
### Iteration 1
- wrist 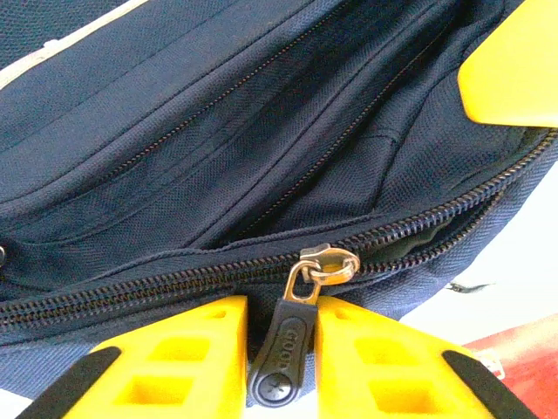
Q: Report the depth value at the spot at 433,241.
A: The camera is separated from the spot at 433,241 by 9.4 centimeters.
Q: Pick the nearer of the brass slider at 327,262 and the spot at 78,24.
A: From the camera's viewpoint, the closer of the brass slider at 327,262 and the spot at 78,24 is the brass slider at 327,262.
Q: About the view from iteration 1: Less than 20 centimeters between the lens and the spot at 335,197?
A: yes
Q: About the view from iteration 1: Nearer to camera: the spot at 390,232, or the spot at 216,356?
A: The nearer to the camera, of the spot at 390,232 and the spot at 216,356, is the spot at 216,356.

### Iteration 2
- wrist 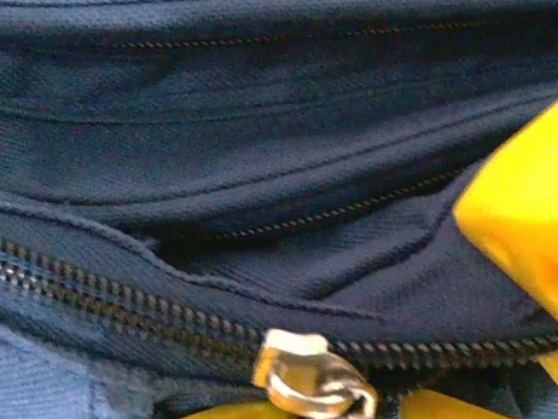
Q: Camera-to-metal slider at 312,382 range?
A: The metal slider at 312,382 is at a depth of 7.0 centimeters.
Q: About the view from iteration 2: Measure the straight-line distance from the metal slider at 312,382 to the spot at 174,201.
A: A string stretched from the metal slider at 312,382 to the spot at 174,201 would measure 4.0 centimeters.

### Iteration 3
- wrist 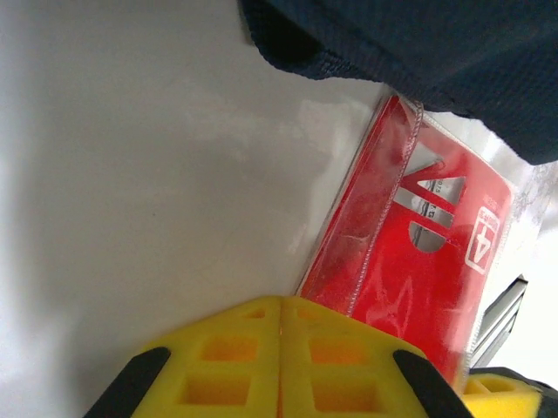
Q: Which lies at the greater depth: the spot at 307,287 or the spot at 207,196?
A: In this photo, of the spot at 307,287 and the spot at 207,196, the more distant one is the spot at 307,287.
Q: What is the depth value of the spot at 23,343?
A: The camera depth at the spot at 23,343 is 5.3 centimeters.
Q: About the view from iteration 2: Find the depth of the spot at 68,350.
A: From where the picture was taken, the spot at 68,350 is about 8.0 centimeters away.
